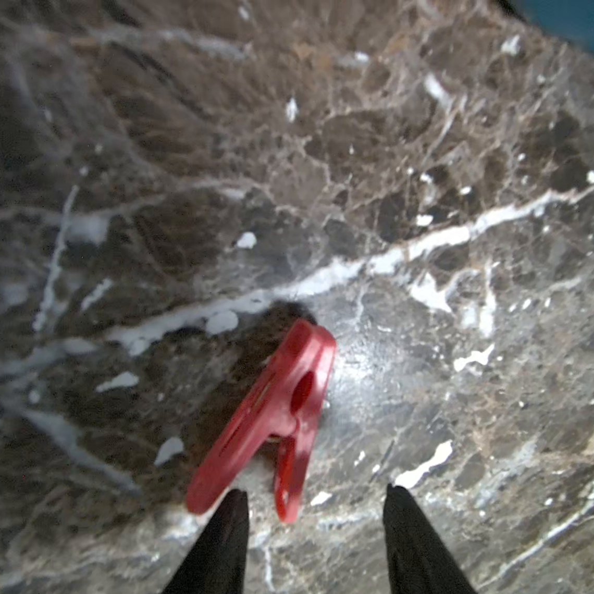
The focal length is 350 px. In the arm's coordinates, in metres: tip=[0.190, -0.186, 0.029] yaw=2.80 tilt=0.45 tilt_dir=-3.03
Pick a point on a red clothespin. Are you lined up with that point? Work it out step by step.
Red clothespin: pixel (281, 405)
Going straight down, the gripper lands at: (303, 484)
Error right in the image ≈ -0.007 m
Error up in the image ≈ 0.027 m
Image right, in the arm's axes = (cos(yaw), sin(yaw)) = (cos(2.80), sin(2.80)) = (-0.942, 0.335)
Image up, in the arm's axes = (-sin(yaw), cos(yaw)) = (-0.335, -0.942)
Move = error right × image right + error up × image up = -0.007 × (-0.942, 0.335) + 0.027 × (-0.335, -0.942) = (-0.002, -0.028) m
Target = tip + move = (0.190, -0.186) + (-0.002, -0.028) = (0.188, -0.214) m
Length of the move = √((-0.002)² + (-0.028)²) = 0.028 m
Lined up (within 0.02 m)? 0.028 ≥ 0.02, so no
